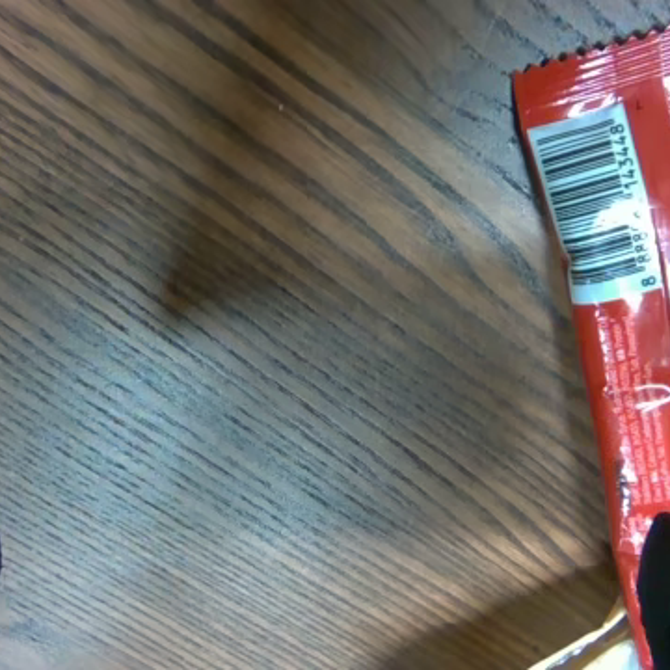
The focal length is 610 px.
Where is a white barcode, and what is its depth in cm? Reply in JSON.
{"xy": [594, 187], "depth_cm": 10.4}
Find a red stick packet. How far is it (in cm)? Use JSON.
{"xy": [624, 105], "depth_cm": 10.0}
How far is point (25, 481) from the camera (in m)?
0.146
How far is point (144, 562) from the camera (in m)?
0.153
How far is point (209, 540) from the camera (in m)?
0.148
